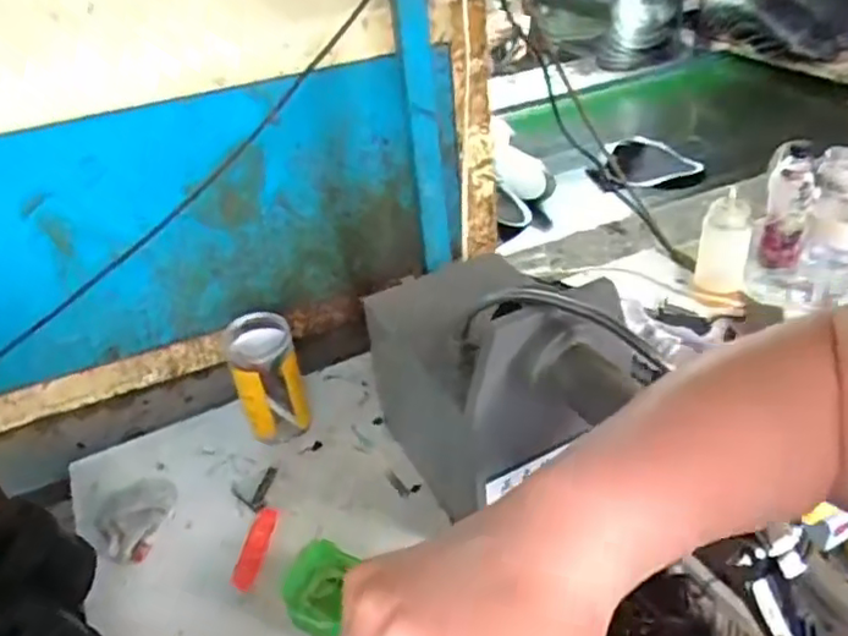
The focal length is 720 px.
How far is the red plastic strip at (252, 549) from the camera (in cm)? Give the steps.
Edge pixels: (271, 507), (239, 591)
Real span ≈ 10.5 cm
Apparent span = √((271 − 239)² + (591 − 507)²) = 90 px
Depth = focal length × real span / apparent span = 720 × 10.5 / 90 = 84.0 cm
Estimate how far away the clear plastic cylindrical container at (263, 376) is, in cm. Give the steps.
Edge pixels: (252, 312), (284, 441)
Real span ≈ 17.7 cm
Apparent span = √((284 − 252)² + (441 − 312)²) = 133 px
Depth = focal length × real span / apparent span = 720 × 17.7 / 133 = 95.8 cm
